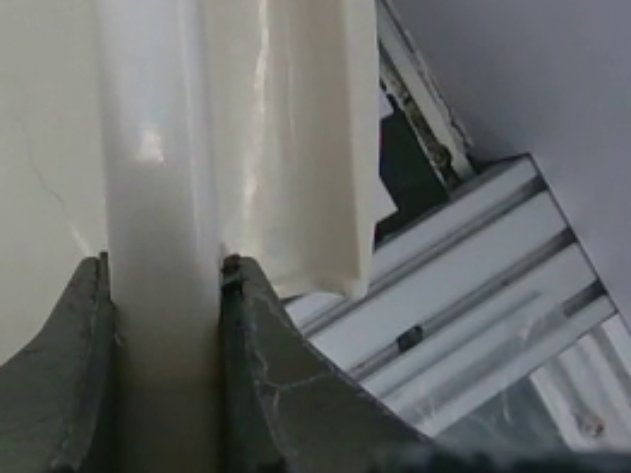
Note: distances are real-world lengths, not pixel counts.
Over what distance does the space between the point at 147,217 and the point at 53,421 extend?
3.4 centimetres

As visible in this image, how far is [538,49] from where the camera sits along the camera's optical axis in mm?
428

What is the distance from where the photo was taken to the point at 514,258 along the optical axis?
478 millimetres

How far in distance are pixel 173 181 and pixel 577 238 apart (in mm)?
406

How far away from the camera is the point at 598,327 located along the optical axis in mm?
490

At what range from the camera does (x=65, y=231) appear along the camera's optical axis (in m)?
0.30

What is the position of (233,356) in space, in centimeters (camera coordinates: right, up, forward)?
(-0.9, -1.3, 10.5)

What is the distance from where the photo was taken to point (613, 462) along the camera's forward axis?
0.04 meters

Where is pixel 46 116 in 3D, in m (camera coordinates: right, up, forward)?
(-0.088, 0.039, 0.298)

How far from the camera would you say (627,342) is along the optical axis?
1.624ft

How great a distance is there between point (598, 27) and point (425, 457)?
380mm

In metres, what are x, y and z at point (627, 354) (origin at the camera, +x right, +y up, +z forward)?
(0.153, -0.057, 0.495)

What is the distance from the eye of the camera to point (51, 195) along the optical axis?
30.1 cm

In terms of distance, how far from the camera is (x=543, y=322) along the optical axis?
480 millimetres

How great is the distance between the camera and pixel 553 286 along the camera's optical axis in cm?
48.3
